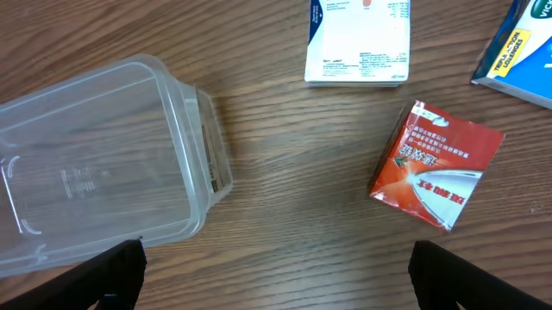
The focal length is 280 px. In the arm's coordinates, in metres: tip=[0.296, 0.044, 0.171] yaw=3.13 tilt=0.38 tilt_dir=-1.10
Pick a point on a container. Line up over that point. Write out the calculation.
Container: at (116, 167)
Going straight down, the gripper lands at: (308, 172)
Offset right in the picture ≈ -0.219 m
Offset up in the picture ≈ -0.004 m
Picture right, in the arm's axes = (cos(yaw), sin(yaw)) = (cos(3.13), sin(3.13)) = (-1.000, 0.012)
Picture up, in the arm's axes = (-sin(yaw), cos(yaw)) = (-0.012, -1.000)
Move = offset right × picture right + offset up × picture up = -0.219 × (-1.000, 0.012) + (-0.004) × (-0.012, -1.000) = (0.219, 0.001) m
New position = tip + move = (0.296, 0.044) + (0.219, 0.001) = (0.515, 0.045) m
Distance to move = √(0.219² + 0.001²) = 0.219 m
Lined up before moving (within 0.02 m)? 0.219 ≥ 0.02, so no
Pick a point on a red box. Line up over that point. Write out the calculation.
Red box: at (442, 147)
Going straight down, the gripper lands at: (308, 172)
Offset right in the picture ≈ 0.107 m
Offset up in the picture ≈ 0.030 m
Picture right, in the arm's axes = (cos(yaw), sin(yaw)) = (cos(3.13), sin(3.13)) = (-1.000, 0.012)
Picture up, in the arm's axes = (-sin(yaw), cos(yaw)) = (-0.012, -1.000)
Move = offset right × picture right + offset up × picture up = 0.107 × (-1.000, 0.012) + 0.030 × (-0.012, -1.000) = (-0.107, -0.029) m
New position = tip + move = (0.296, 0.044) + (-0.107, -0.029) = (0.189, 0.015) m
Distance to move = √((-0.107)² + (-0.029)²) = 0.111 m
Lined up before moving (within 0.02 m)? 0.111 ≥ 0.02, so no
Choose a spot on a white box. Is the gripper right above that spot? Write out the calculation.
White box: at (359, 38)
Going straight down, the gripper lands at: (308, 172)
Offset right in the picture ≈ 0.040 m
Offset up in the picture ≈ 0.114 m
Picture right, in the arm's axes = (cos(yaw), sin(yaw)) = (cos(3.13), sin(3.13)) = (-1.000, 0.012)
Picture up, in the arm's axes = (-sin(yaw), cos(yaw)) = (-0.012, -1.000)
Move = offset right × picture right + offset up × picture up = 0.040 × (-1.000, 0.012) + 0.114 × (-0.012, -1.000) = (-0.041, -0.114) m
New position = tip + move = (0.296, 0.044) + (-0.041, -0.114) = (0.255, -0.070) m
Distance to move = √((-0.041)² + (-0.114)²) = 0.121 m
Lined up (within 0.02 m)? 0.121 ≥ 0.02, so no
